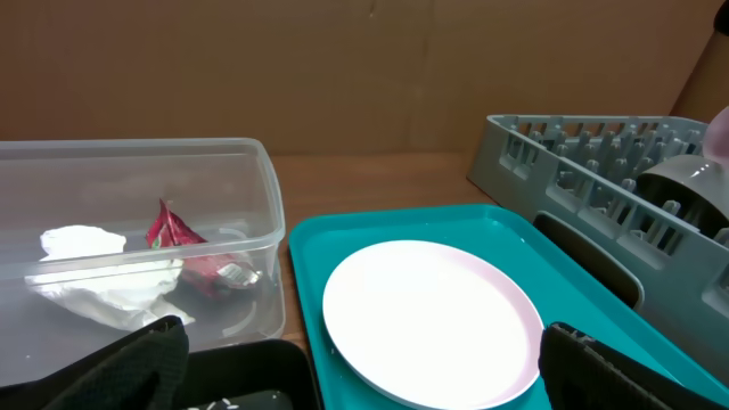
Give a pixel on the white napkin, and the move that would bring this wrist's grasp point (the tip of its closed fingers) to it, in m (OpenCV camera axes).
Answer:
(98, 273), offset (-0.153, 0.005, 0.116)

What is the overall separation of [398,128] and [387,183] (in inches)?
5.41

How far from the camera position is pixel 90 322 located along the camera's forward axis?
0.28m

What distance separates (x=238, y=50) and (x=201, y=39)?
49mm

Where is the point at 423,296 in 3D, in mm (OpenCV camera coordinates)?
(53, 84, 346)

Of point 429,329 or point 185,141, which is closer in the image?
point 429,329

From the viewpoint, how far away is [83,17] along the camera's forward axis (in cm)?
44.7

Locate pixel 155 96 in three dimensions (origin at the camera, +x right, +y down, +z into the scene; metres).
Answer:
(-0.294, -0.154, 0.513)

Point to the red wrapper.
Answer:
[171, 228]

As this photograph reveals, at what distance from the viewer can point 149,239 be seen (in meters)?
0.36

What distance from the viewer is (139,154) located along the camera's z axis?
1.140 feet

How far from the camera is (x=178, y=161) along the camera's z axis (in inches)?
14.22

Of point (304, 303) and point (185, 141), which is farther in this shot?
point (185, 141)

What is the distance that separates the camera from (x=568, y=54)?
68.6 centimetres

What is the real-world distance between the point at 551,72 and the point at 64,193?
763 millimetres

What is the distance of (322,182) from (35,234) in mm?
323

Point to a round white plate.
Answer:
[431, 319]

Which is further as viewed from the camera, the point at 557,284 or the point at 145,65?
the point at 145,65

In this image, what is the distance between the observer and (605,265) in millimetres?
393

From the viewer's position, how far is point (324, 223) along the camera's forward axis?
426mm
